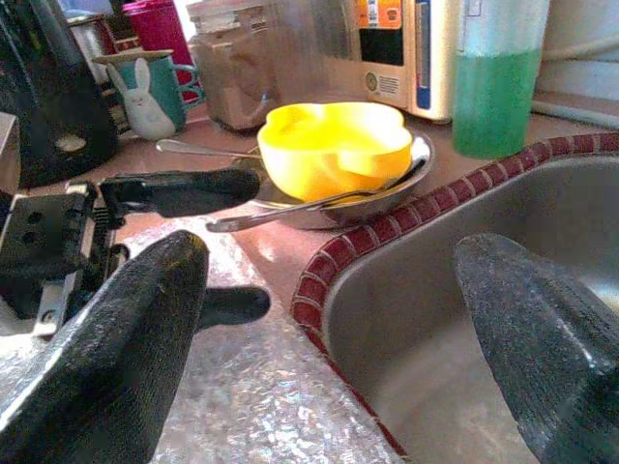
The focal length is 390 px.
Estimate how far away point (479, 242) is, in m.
0.094
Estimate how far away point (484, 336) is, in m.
0.086
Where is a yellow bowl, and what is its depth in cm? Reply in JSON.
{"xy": [346, 155], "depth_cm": 24.3}
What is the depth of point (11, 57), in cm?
35.0
